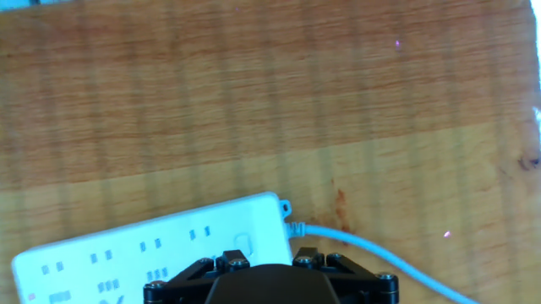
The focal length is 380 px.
Estimate the distance that separates the surface at (193,241) and the surface at (406,204). Reply in plain English.
Answer:
About 19.2 centimeters, straight-line.
Judging from the image, how far is the surface at (271,162) from the surface at (298,153)? Reply in plain English.
Answer:
Looks like 2.6 centimeters.
Next, the distance between the surface at (469,89) and the surface at (155,210). Reply in plain English.
Answer:
That's roughly 30.4 centimeters.
If I'm looking through this camera, how far away is the surface at (193,241)? Reply in plain English.
Answer:
Roughly 32.2 centimeters.
Distance of the surface at (298,153) from camera < 15 centimeters? (Y/N)
Answer:
N
the depth at the surface at (406,204)? Reply in plain English.
Answer:
That's 34.9 centimeters.
In this picture, how far from the camera is the surface at (469,89)? Reply in plain English.
Answer:
It's 34.4 centimeters away.
Estimate depth: the surface at (155,210). Reply in plain English.
Answer:
Roughly 34.9 centimeters from the viewpoint.
